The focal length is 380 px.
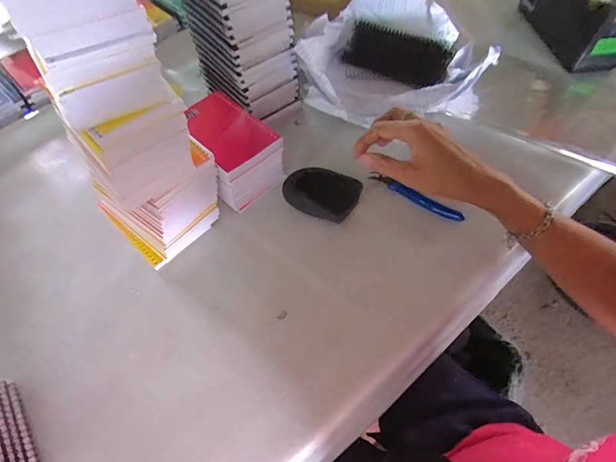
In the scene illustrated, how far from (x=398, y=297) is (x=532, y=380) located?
0.895 meters

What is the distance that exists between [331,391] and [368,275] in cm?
12.8

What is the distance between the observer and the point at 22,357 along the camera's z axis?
382 millimetres

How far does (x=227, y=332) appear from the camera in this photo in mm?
388

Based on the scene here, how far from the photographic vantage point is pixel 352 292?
40.9 centimetres

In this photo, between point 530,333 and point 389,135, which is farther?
point 530,333

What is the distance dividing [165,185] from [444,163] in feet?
0.902

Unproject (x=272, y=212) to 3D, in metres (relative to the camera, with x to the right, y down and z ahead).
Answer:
(-0.044, -0.023, 0.471)

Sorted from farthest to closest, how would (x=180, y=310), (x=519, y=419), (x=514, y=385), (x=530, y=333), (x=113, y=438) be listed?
(x=530, y=333) > (x=514, y=385) > (x=519, y=419) > (x=180, y=310) > (x=113, y=438)

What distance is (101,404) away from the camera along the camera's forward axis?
358 mm

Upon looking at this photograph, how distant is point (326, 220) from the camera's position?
1.447 ft

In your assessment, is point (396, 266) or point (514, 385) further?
point (514, 385)

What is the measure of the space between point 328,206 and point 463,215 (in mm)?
157

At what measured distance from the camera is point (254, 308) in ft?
1.310

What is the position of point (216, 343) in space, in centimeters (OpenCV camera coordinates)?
(-9.3, 11.5, 38.3)

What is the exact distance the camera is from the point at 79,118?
298 millimetres

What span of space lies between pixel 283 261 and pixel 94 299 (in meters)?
0.214

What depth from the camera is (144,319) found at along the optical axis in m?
0.403

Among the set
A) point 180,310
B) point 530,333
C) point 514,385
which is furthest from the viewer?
point 530,333

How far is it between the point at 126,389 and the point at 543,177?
0.537 metres

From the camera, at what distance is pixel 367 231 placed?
0.439 meters

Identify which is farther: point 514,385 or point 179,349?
point 514,385

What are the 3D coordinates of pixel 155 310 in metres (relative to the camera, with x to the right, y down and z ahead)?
(-0.165, 0.086, 0.408)
